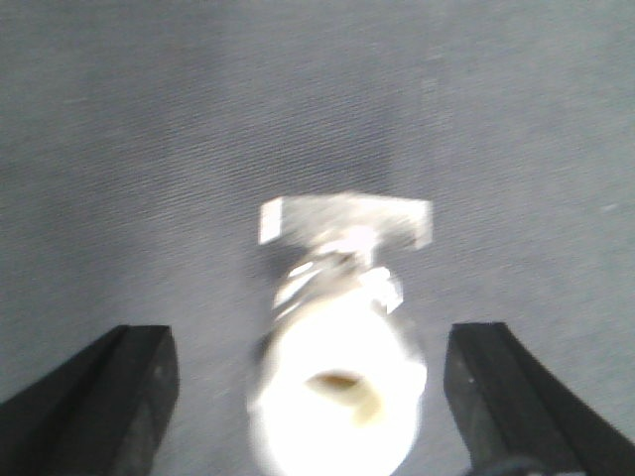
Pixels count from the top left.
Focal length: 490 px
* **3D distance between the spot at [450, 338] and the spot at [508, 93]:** 14.0 cm
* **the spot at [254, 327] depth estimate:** 21.3 cm
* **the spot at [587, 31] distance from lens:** 20.9 cm
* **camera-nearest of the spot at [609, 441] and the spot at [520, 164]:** the spot at [609, 441]
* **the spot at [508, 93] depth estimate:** 20.8 cm
